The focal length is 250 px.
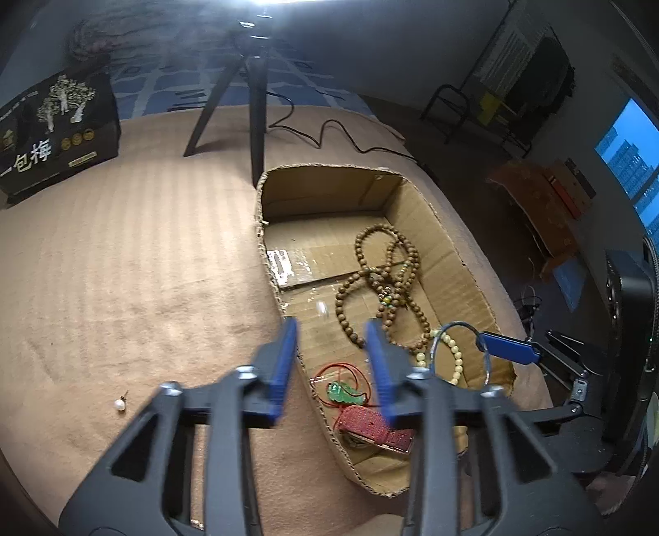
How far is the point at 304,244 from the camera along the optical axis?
0.243 meters

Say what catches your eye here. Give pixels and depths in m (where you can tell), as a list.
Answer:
- blue-lit window [630,156]
- metal rack [514,74]
- tan bedcover [123,256]: 0.181 m
- dark printed bag [54,132]
- black tripod [251,103]: 0.226 m

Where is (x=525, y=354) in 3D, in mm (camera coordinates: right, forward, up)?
(153, 143, -74)

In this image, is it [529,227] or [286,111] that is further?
[529,227]

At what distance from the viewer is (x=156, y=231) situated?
0.207 meters

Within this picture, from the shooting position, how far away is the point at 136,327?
0.156m

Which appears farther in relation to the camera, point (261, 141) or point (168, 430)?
point (261, 141)

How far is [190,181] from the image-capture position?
25.3 cm

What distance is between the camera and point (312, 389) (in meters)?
0.124

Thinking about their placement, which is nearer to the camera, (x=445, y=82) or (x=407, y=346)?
(x=407, y=346)

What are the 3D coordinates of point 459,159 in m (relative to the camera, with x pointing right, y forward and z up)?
(0.829, 1.377, 0.642)

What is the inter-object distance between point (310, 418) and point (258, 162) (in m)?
0.264

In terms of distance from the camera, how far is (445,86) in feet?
4.243

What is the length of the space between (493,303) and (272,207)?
12.38 inches

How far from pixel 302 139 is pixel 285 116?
80mm

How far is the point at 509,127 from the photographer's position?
5.051 ft

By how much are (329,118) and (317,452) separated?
499mm

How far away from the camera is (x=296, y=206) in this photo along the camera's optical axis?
249mm
